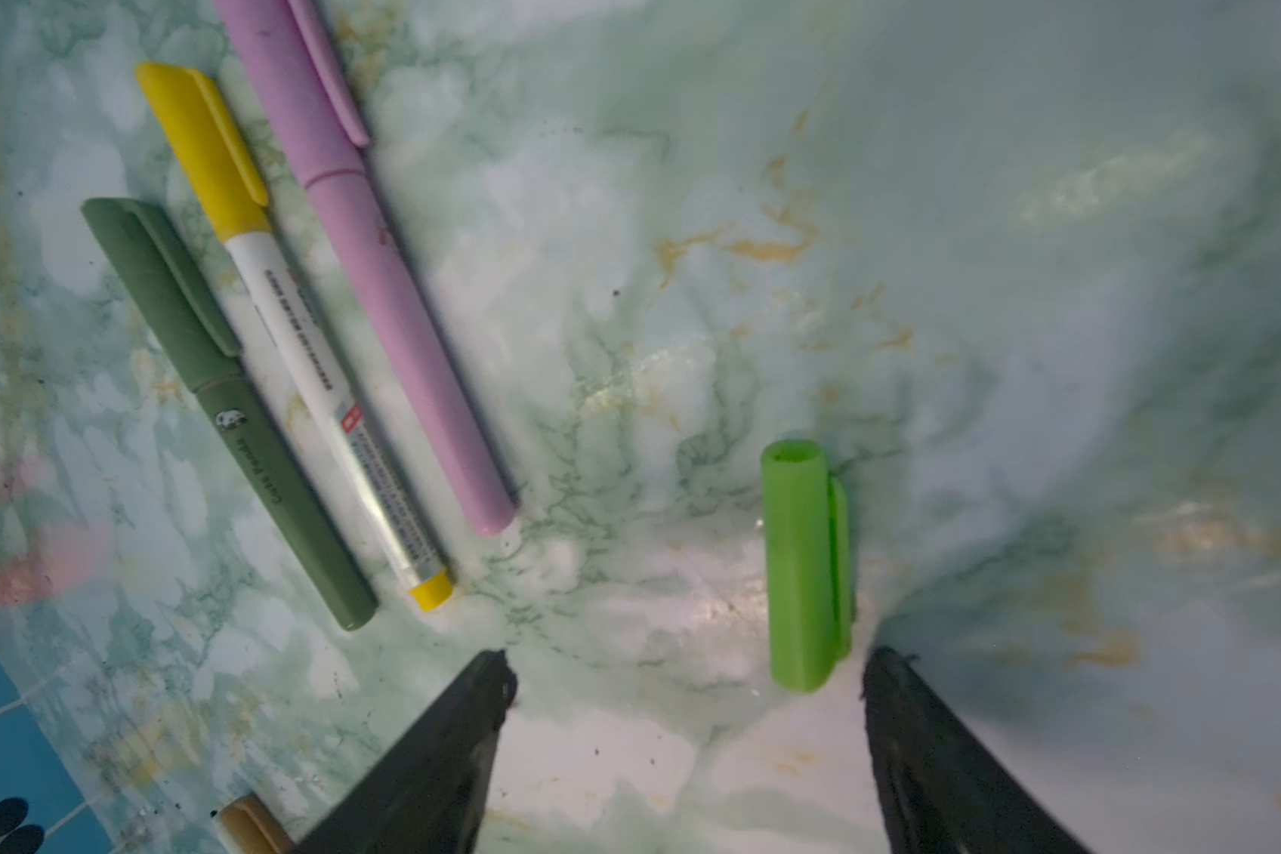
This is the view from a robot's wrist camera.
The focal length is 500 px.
Operator: Ignore everything else; how wide is the lime green pen cap at pixel (801, 568) in inches?
Robot: 0.6
Operator: How much does the lime green pen cap at pixel (801, 568) measure along its longest side in inches?
Robot: 1.6
Operator: So how far away from us is the lime green pen cap at pixel (801, 568) in this picture in inches?
Robot: 3.4
Operator: What is the distance between the camera and the yellow cap at pixel (208, 152) in inches?
Robot: 4.7
